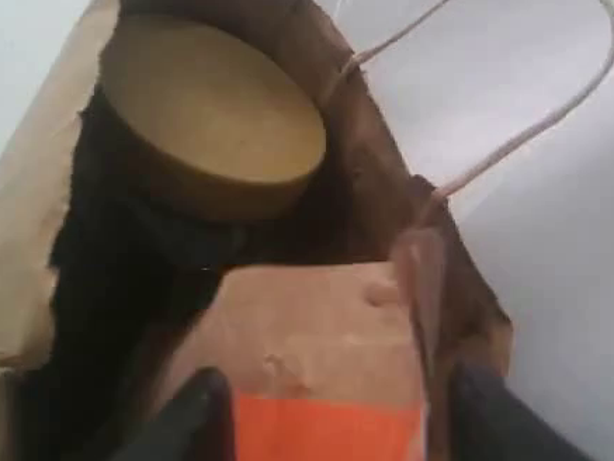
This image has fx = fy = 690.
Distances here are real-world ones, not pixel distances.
Judging from the image, how far is the spot at (18, 108) from the spot at (395, 62)? -> Measured point to point, the spot at (18, 108) and the spot at (395, 62) are 29.7 centimeters apart.
I'd like the distance from the camera to the spot at (114, 72). -> The image puts the spot at (114, 72) at a depth of 23.6 centimeters.
Find the distance between the spot at (18, 108) and the camera. -> Measured from the camera, the spot at (18, 108) is 50.6 centimeters away.
